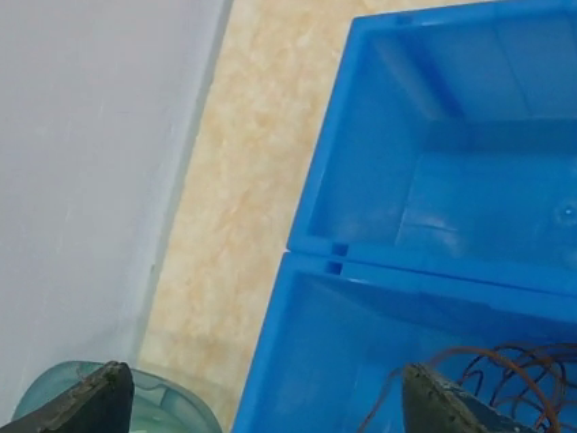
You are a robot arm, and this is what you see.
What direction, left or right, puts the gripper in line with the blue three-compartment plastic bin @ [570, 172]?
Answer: right
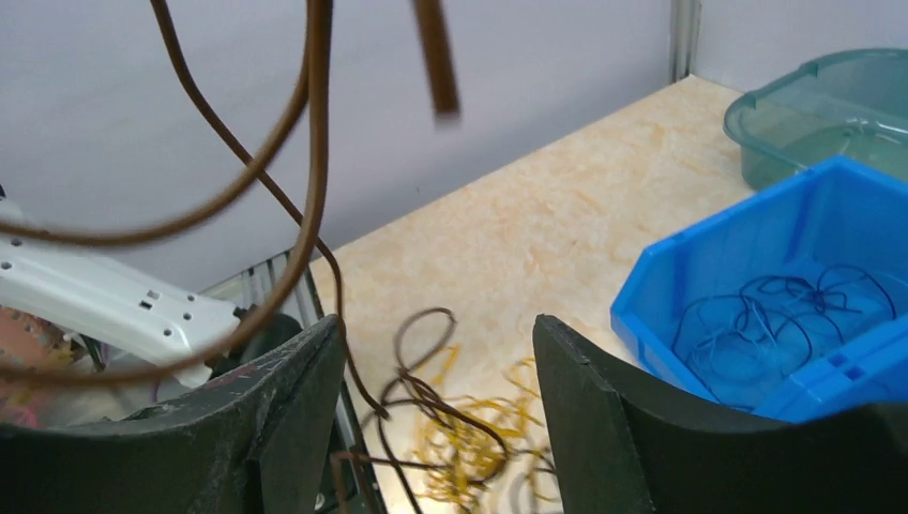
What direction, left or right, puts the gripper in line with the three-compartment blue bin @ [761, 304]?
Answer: right
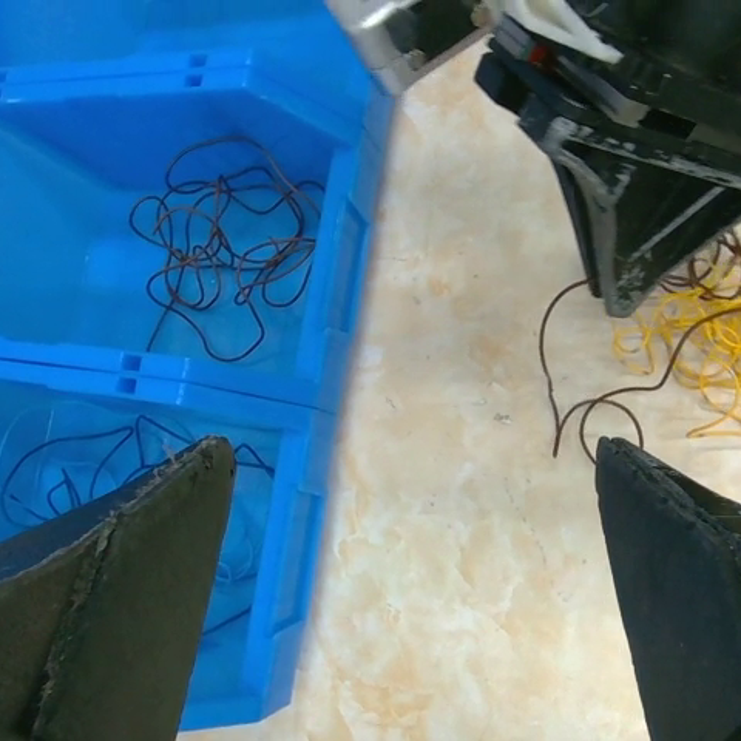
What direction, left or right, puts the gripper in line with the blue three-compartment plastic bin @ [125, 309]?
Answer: left
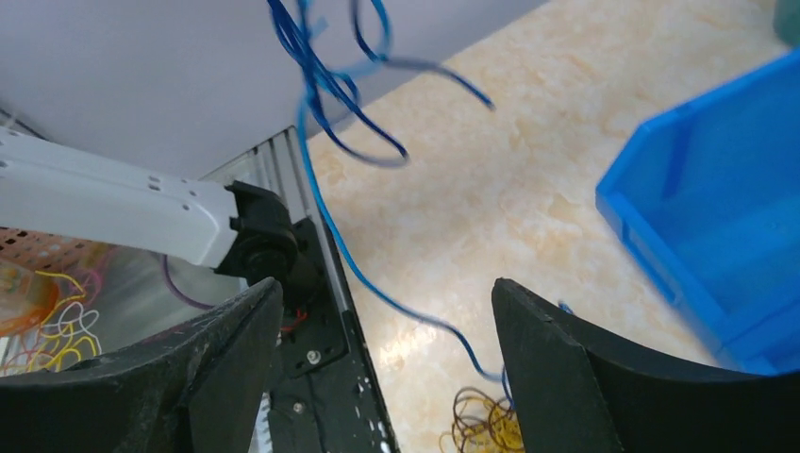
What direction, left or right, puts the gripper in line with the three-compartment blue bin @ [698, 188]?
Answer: right
